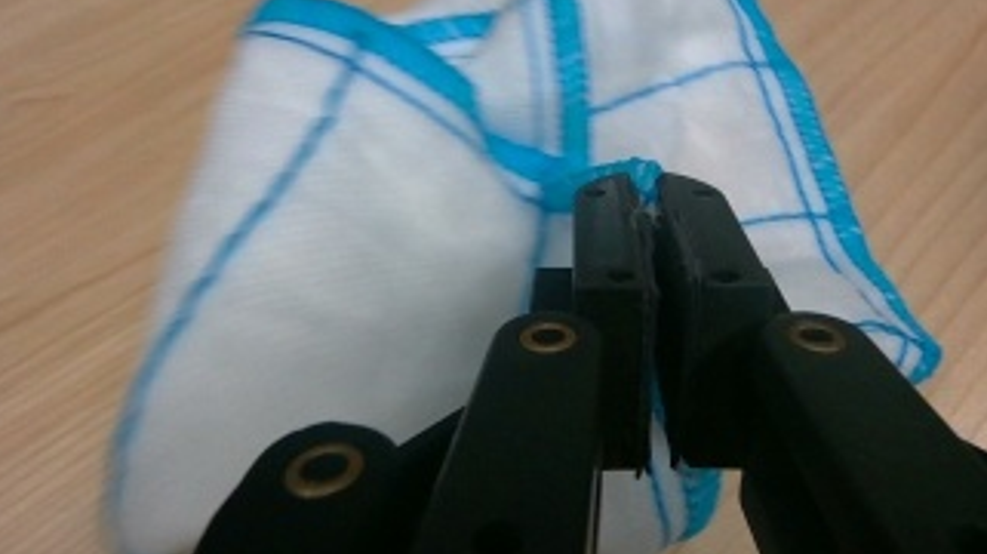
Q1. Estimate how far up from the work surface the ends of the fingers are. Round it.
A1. About 4 cm

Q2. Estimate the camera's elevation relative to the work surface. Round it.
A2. About 14 cm

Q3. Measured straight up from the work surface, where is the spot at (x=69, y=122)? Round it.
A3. About 0 cm

